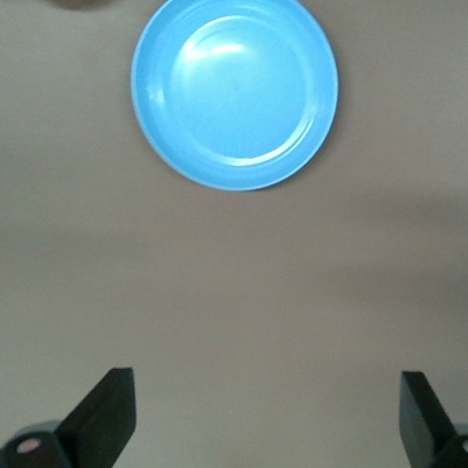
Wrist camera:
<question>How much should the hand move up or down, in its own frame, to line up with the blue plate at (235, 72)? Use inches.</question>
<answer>The gripper should go 6.7 inches up.</answer>
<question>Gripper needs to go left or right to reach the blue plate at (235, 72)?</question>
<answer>Left.</answer>
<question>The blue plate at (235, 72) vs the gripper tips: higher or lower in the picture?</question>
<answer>The blue plate at (235, 72) is higher in the picture.</answer>
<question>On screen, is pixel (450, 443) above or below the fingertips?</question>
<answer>In the camera image, pixel (450, 443) is below the fingertips.</answer>
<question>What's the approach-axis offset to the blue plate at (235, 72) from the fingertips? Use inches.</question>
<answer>12.2 inches along the approach axis.</answer>
